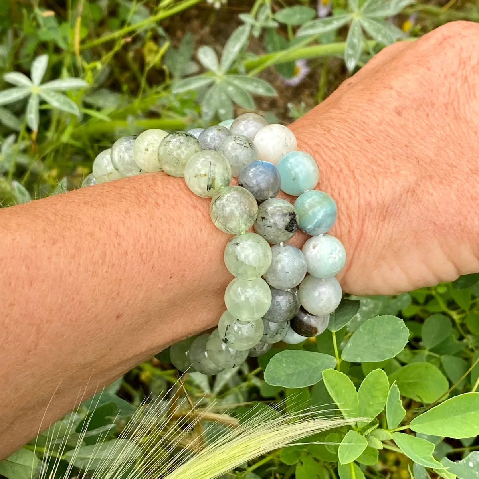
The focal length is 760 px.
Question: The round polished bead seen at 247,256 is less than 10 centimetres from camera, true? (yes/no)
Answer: no

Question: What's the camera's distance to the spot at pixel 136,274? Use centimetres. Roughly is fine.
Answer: 21

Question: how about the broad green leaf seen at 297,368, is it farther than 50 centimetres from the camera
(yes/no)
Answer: no

